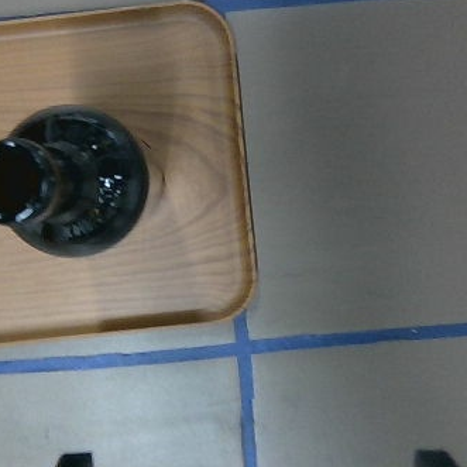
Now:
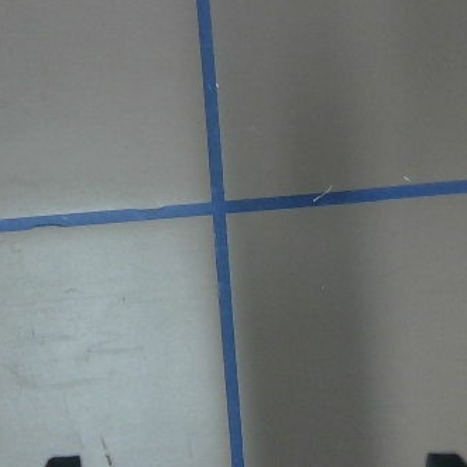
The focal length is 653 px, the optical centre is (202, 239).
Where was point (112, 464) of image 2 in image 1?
out of view
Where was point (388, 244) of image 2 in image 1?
out of view
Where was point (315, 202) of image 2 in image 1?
out of view
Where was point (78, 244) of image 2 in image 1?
[426, 359]
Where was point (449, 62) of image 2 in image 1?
out of view
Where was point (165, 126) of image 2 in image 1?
out of view
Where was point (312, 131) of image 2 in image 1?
out of view
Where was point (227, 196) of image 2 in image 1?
out of view
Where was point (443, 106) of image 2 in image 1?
out of view
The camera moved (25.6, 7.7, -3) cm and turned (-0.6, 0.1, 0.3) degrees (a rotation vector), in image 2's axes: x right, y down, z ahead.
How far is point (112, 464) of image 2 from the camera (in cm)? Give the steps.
Same point in image 1: out of view, so can't triangulate
Estimated depth ≈ 52.2 cm
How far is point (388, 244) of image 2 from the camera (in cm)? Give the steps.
Same point in image 1: out of view, so can't triangulate
Estimated depth ≈ 50.3 cm
